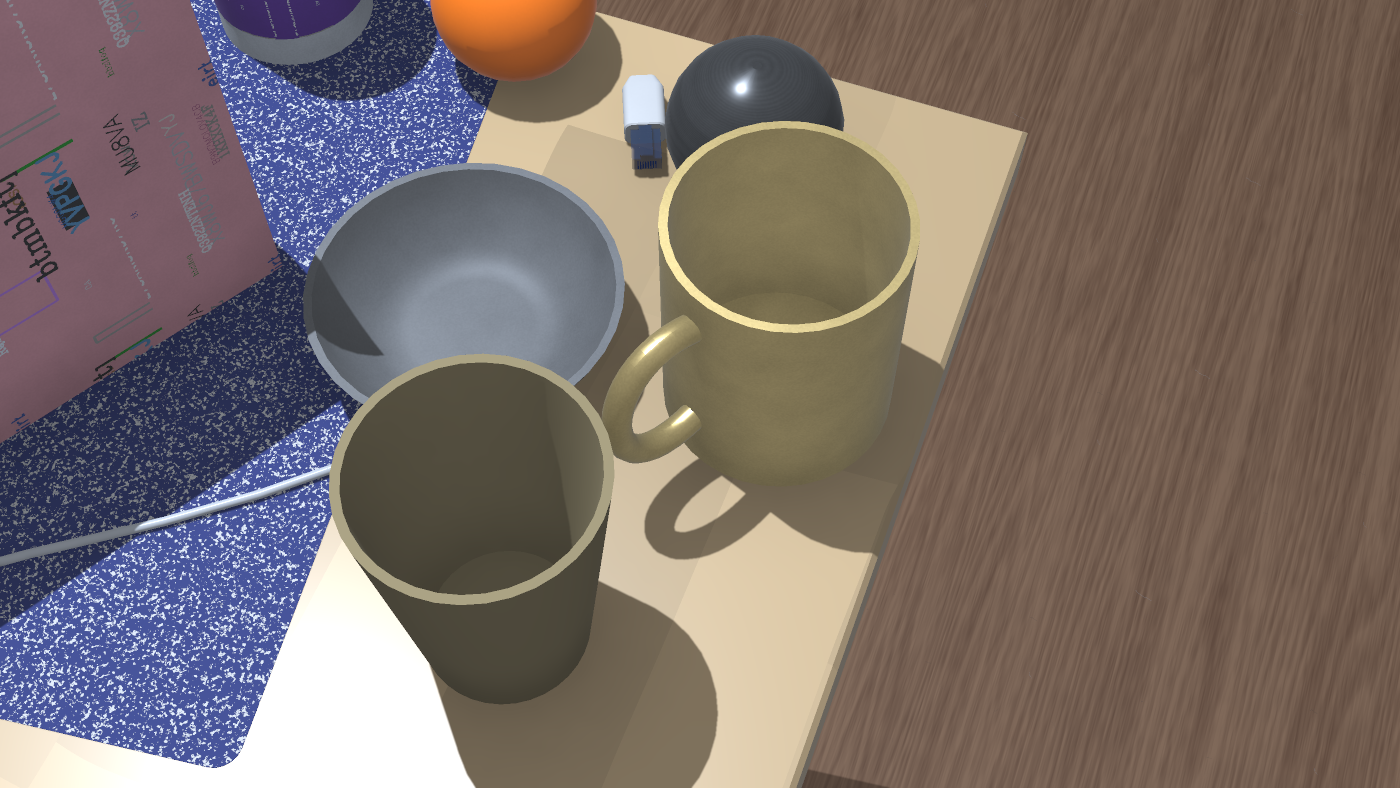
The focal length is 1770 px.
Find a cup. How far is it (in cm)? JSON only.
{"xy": [480, 517], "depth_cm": 58.3}
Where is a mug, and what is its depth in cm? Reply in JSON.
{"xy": [776, 262], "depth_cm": 63.9}
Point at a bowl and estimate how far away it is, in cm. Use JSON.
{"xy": [462, 277], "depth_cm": 65.9}
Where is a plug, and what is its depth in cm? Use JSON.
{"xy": [644, 120], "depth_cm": 68.7}
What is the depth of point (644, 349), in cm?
54.6
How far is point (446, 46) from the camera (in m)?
0.697
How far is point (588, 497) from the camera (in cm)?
53.9
